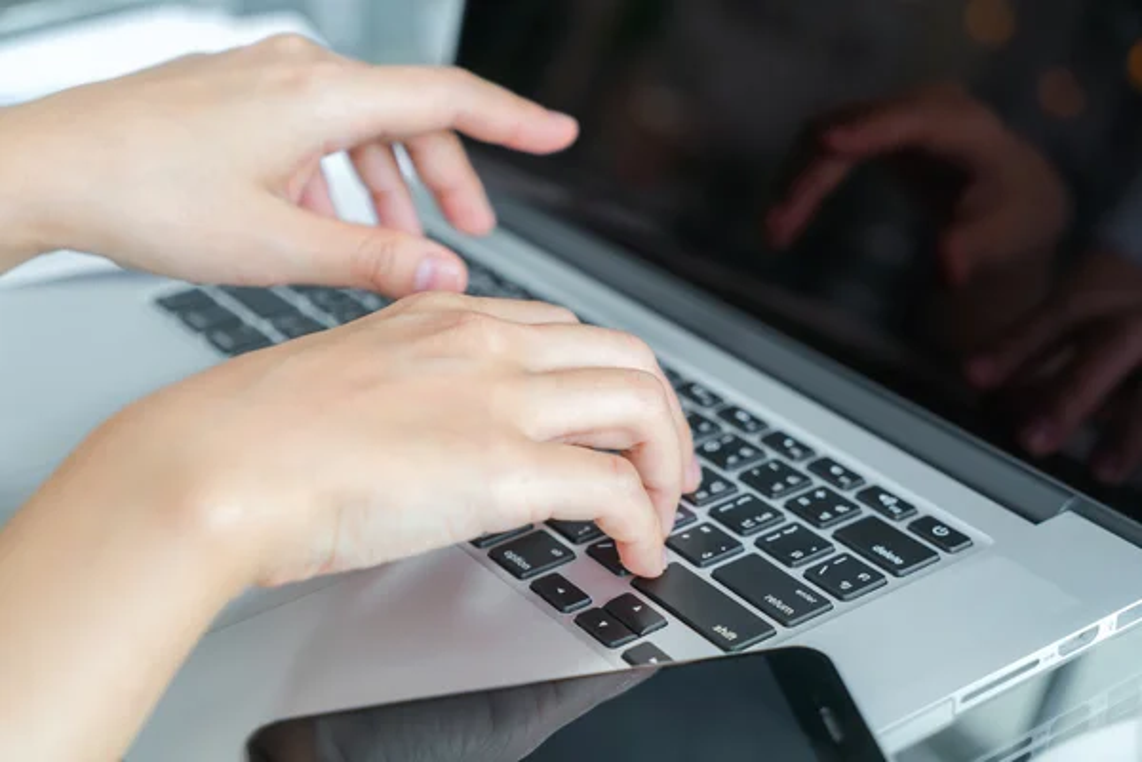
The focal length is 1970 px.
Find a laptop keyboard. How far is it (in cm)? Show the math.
Pixel: (722, 530)
Endpoints: (157, 301), (882, 587)
Size in the image = sqrt((882 - 157)^2 + (587 - 301)^2) = 779 px
Physical size ≈ 22.0 cm
Depth = focal length * physical size / size in the image = 1970 * 22.0 / 779 = 55.6 cm
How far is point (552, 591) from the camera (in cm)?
53.2
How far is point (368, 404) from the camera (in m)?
0.486
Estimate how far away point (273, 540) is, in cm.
46.9
